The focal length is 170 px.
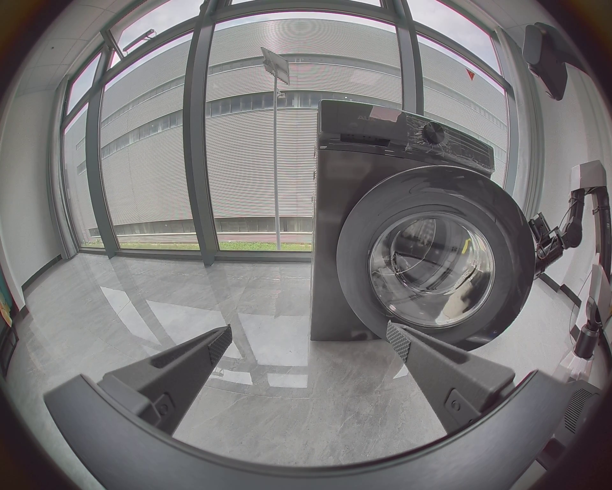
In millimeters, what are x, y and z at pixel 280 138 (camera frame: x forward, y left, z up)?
(978, 168, 699)

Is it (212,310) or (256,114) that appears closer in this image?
(212,310)

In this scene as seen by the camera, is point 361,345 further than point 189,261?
No

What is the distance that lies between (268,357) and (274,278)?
55.8cm

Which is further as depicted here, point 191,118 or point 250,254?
point 250,254

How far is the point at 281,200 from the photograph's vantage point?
115.8 centimetres

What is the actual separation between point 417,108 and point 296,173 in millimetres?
933

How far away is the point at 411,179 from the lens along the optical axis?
1.134 feet

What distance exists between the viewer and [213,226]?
4.022ft

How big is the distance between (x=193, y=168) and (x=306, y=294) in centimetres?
110.0

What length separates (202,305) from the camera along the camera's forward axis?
823 mm

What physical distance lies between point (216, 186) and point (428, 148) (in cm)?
126.1

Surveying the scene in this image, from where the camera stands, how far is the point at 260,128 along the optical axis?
945mm

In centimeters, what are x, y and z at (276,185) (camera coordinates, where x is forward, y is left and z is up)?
(111.5, 20.2, 40.9)

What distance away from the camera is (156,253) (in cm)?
125.6

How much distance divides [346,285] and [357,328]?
10.45 inches

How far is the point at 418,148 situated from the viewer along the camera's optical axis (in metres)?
0.327

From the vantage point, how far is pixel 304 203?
46.02 inches

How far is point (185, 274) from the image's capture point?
1083 mm

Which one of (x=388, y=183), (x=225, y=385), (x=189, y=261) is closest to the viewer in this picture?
(x=388, y=183)

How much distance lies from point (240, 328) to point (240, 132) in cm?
119.4

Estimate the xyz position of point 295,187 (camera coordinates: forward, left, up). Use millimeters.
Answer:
(1120, 70, 396)

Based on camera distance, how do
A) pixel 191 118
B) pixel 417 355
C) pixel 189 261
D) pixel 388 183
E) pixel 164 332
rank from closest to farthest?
pixel 417 355, pixel 388 183, pixel 164 332, pixel 191 118, pixel 189 261
